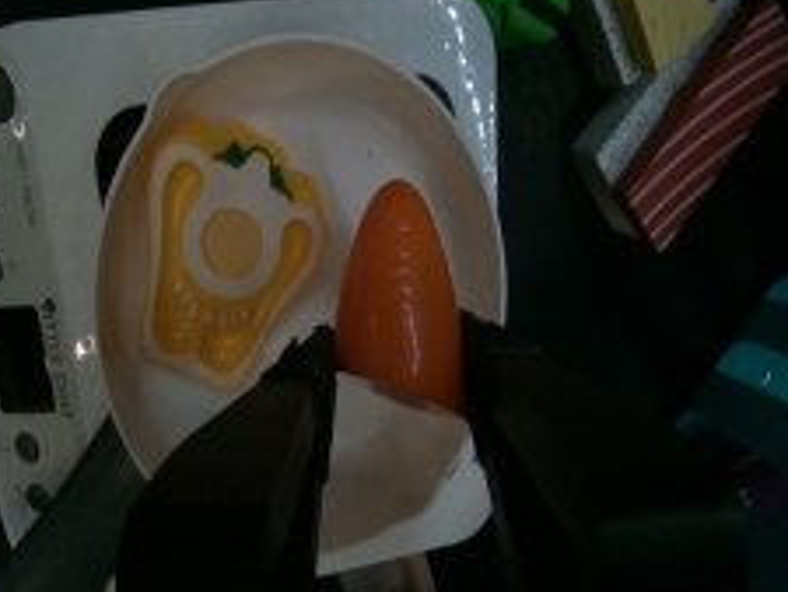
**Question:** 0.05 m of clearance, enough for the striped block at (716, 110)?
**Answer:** Yep

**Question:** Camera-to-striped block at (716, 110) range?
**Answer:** Around 0.19 m

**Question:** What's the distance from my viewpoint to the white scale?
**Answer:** Around 0.17 m

